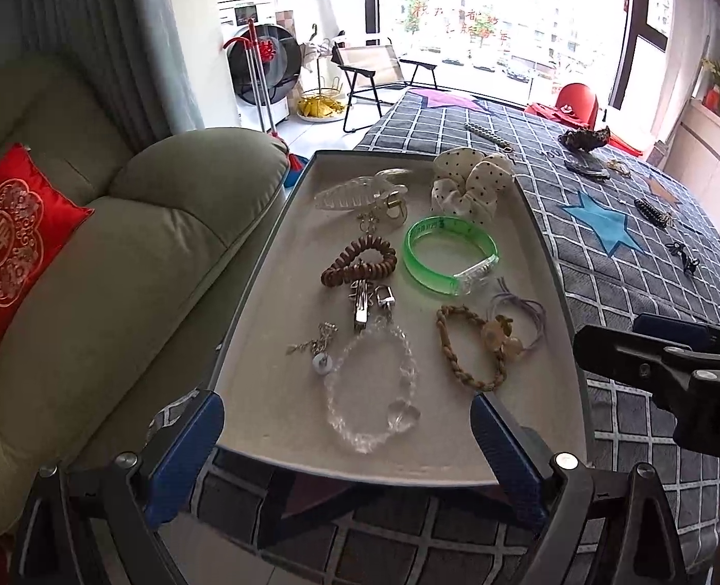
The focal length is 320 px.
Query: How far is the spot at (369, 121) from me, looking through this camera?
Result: 172.5 cm
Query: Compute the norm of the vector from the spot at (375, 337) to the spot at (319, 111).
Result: 206.7 cm
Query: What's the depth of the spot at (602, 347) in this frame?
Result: 9.6 cm
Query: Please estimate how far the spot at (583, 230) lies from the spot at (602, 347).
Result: 26.1 cm
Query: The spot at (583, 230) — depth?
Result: 28.6 cm
